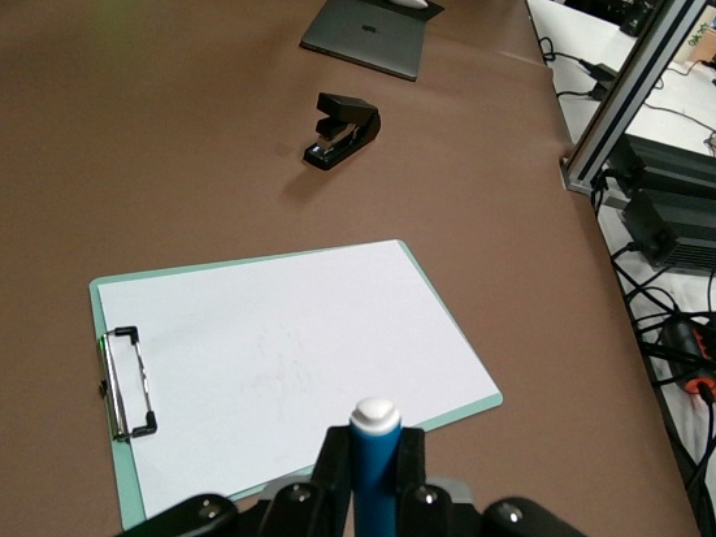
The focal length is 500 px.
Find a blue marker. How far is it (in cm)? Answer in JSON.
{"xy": [374, 419], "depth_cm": 14.3}
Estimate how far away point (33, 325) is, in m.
0.383
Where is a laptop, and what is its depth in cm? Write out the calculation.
Position in the image: (358, 31)
Opposite edges: (314, 18), (421, 51)
Size in pixels = sqrt((421 - 314)^2 + (51 - 18)^2) = 112 px
Real size ≈ 21.0 cm
Depth = focal length * real size / size in pixels = 500 * 21.0 / 112 = 93.8 cm
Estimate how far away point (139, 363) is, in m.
0.380
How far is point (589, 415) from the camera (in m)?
0.481
